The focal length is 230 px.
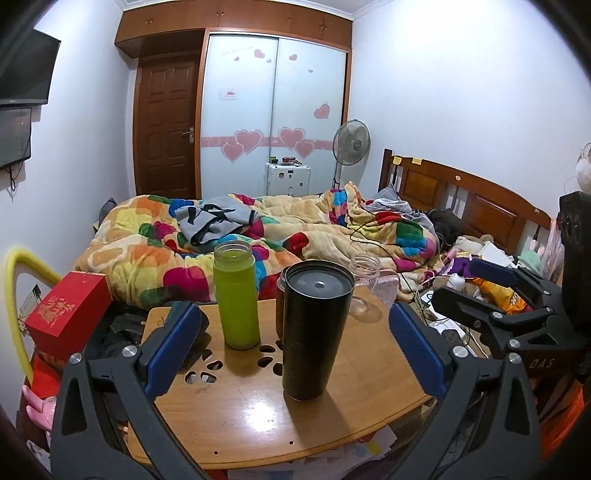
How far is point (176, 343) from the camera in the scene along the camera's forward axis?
8.4cm

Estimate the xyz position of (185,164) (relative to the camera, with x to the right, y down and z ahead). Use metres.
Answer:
(-1.339, -0.908, 2.426)

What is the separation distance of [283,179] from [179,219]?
1.147 meters

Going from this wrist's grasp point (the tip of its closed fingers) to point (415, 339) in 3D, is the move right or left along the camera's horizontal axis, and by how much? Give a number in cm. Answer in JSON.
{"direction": "right", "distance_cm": 5.5}

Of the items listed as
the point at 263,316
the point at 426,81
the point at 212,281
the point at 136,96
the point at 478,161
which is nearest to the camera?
the point at 263,316

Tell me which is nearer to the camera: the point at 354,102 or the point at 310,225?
the point at 310,225

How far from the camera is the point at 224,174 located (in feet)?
7.016

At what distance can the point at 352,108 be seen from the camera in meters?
2.102

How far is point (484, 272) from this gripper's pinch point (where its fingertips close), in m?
0.198

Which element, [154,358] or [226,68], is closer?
[154,358]

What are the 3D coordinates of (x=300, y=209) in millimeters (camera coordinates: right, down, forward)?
(23, -154, 1207)

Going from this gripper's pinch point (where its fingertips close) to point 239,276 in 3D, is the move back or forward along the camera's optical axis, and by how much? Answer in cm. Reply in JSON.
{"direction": "forward", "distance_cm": 16.6}

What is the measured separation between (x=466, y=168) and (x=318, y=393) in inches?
55.65

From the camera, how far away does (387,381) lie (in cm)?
29.6

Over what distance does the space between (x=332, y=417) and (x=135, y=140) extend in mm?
3069

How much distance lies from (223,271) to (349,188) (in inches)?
39.66

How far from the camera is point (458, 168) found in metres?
1.089

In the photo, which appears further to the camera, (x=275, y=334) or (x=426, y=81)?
(x=426, y=81)

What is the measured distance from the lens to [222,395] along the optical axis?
10.29 inches

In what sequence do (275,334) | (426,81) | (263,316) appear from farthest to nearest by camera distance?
(426,81)
(263,316)
(275,334)

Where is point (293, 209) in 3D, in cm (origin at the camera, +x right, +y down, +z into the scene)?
(-1.2, -16.0, 122.0)

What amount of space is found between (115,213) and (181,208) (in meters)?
0.376

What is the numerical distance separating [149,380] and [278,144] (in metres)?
2.343

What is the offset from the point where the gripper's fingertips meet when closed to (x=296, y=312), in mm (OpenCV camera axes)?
(1, 29, 60)

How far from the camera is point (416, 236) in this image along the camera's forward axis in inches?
34.05

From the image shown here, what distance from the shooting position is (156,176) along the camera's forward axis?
236.2 cm

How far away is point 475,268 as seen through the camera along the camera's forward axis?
180 millimetres
